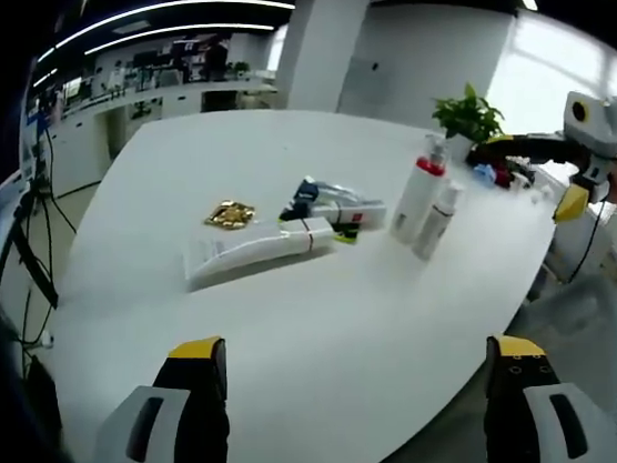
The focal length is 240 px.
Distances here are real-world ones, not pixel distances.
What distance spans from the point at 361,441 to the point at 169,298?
22.9 centimetres

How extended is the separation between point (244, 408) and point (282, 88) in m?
3.026

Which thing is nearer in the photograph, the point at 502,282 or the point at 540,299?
the point at 540,299

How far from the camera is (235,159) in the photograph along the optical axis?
1.641 ft

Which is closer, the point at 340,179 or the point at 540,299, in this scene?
the point at 540,299

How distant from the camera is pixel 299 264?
11.08 inches

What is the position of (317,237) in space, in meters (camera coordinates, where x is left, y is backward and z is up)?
(-0.012, -0.289, -0.007)

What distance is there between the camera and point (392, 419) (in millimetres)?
144

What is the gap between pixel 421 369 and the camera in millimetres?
183

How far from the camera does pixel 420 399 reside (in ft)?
0.516

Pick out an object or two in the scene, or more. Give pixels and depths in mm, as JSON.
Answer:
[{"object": "gold packet", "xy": [230, 215], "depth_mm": 336}, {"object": "red-collared pump bottle", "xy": [418, 198], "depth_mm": 299}, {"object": "long white tube", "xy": [258, 253], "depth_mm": 263}, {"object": "white table", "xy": [304, 322], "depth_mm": 220}]

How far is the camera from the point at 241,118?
2.729 ft

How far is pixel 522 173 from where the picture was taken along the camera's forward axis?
39.32 inches

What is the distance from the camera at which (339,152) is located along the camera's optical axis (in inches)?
24.71

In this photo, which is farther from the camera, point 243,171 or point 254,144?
point 254,144

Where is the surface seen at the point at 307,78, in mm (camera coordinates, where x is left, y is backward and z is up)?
(81, -2343, 1791)

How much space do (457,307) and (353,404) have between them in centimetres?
19.0

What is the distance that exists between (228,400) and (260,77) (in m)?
5.467
